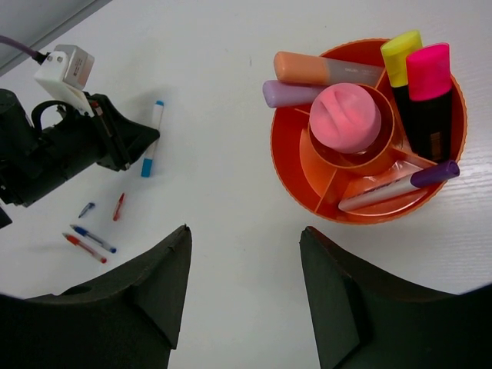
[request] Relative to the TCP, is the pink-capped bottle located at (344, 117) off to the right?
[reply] yes
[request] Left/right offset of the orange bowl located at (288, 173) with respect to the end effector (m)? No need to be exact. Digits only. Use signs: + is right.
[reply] 0.04
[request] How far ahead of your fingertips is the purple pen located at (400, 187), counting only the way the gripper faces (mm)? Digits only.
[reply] 67
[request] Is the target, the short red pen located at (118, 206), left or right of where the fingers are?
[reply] left
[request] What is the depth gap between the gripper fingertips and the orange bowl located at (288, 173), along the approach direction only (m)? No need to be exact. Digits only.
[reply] 0.12
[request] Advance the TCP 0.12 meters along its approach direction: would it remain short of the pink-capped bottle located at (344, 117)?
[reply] no
